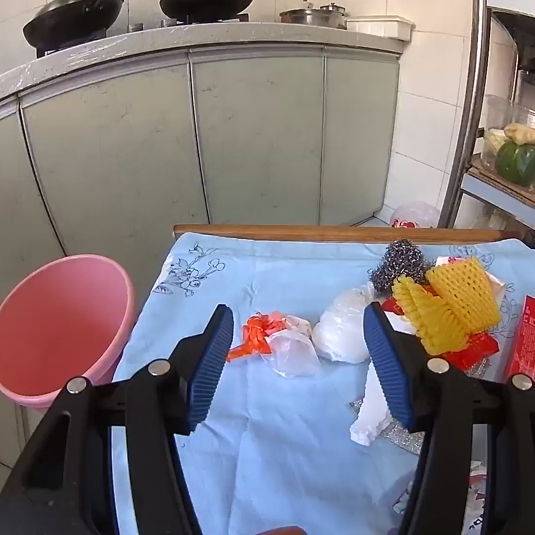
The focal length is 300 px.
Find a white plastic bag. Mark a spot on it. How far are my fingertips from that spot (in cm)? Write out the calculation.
Where the fingertips would meet: at (299, 313), depth ≈ 13.1 cm
White plastic bag: at (293, 357), depth ≈ 21.1 cm
Forward = object depth - fingertip depth = 21.1 - 13.1 = 8.0 cm
Right of the fingertips ≈ -0.5 cm
Down from the fingertips ≈ 5.7 cm
Total distance = √(forward² + right² + down²) = √(8.0² + (-0.5)² + 5.7²) = 9.8 cm
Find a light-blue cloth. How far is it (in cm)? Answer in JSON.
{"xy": [272, 457], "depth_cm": 16.7}
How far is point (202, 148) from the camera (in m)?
0.68
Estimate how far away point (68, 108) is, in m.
0.43
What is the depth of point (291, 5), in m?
1.06
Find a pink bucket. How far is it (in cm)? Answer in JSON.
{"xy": [65, 322], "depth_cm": 33.1}
